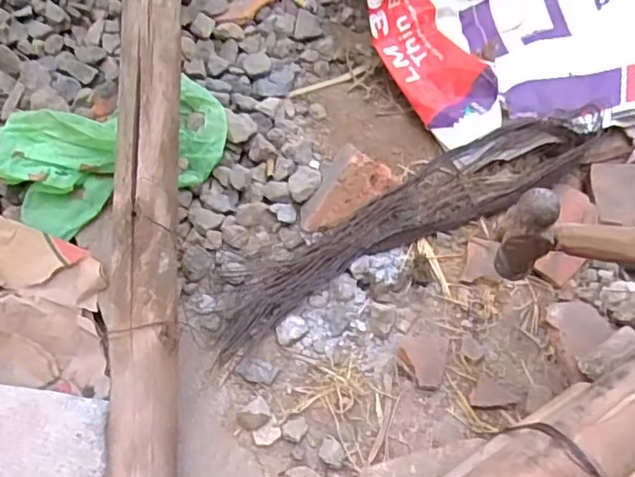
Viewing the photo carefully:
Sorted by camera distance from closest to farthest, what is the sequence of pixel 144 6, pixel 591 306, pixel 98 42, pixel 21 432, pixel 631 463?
pixel 631 463 → pixel 21 432 → pixel 144 6 → pixel 591 306 → pixel 98 42

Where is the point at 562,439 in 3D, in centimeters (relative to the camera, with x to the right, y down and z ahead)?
(14.4, 11.8, 33.9)

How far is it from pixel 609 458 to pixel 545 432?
0.118 ft

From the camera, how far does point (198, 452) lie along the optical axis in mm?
485

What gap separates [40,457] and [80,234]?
22.7cm

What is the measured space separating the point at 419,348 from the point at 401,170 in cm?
20.0

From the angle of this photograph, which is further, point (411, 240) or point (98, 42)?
point (98, 42)

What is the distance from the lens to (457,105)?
0.631 m

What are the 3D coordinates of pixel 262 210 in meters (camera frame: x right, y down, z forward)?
(-0.056, -0.028, 0.586)

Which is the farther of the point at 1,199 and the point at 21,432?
the point at 1,199

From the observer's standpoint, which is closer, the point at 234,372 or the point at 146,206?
the point at 146,206

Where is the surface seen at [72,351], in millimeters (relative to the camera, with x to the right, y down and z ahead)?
(-239, 111, 555)

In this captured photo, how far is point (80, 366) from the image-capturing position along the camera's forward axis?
21.67 inches

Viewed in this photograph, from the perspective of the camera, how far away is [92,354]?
21.88 inches

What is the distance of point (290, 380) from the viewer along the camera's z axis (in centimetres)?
51.9

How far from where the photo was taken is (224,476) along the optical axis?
18.85 inches

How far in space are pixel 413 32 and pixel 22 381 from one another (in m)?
0.557

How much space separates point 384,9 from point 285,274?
1.100 feet

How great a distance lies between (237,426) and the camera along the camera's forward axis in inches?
19.54

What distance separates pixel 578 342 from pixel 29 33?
2.107 ft

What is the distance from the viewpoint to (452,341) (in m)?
0.540

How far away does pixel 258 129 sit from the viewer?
2.034ft

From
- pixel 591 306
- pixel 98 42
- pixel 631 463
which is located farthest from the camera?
pixel 98 42
